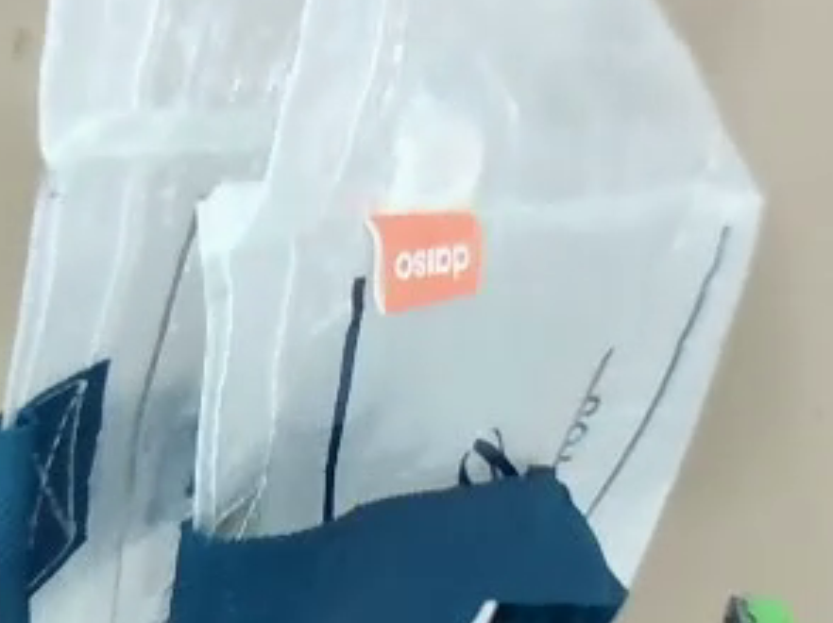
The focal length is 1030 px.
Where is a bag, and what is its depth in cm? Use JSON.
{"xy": [281, 460], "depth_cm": 15.9}
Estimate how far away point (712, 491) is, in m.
0.394
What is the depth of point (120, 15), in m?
0.138
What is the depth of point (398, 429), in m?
0.190
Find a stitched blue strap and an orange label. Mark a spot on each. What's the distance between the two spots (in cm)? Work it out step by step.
Stitched blue strap: pixel (43, 454), depth ≈ 15.4 cm
Orange label: pixel (426, 250), depth ≈ 18.5 cm
Gap in the image plane ≈ 7.1 cm
Depth gap = 18.5 − 15.4 = 3.1 cm
Total distance = √(gap in the image plane² + depth gap²) = √(7.1² + 3.1²) = 7.7 cm
